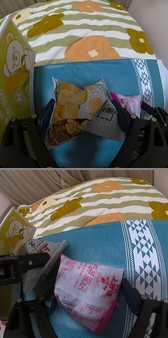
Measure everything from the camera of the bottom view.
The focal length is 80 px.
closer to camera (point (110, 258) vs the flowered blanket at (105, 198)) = Point (110, 258)
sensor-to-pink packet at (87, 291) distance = 87 mm
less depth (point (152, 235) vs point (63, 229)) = Point (152, 235)
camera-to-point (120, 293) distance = 103 mm
